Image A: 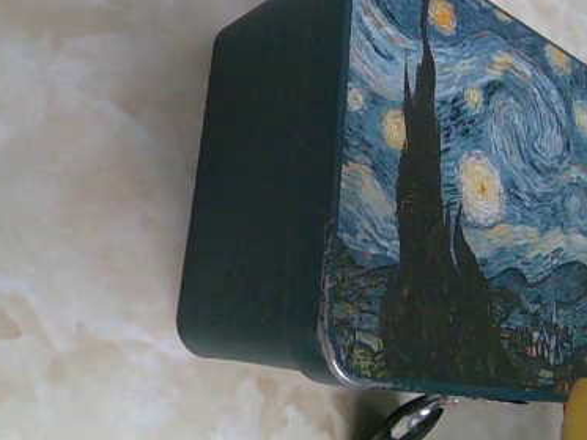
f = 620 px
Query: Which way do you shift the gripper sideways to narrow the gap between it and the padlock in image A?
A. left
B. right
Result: B
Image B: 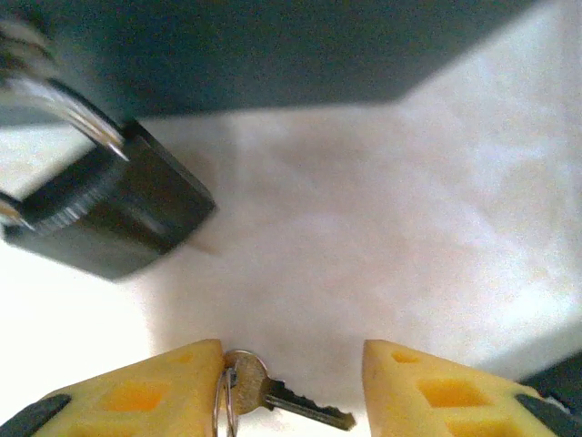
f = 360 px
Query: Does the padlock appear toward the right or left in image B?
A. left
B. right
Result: A
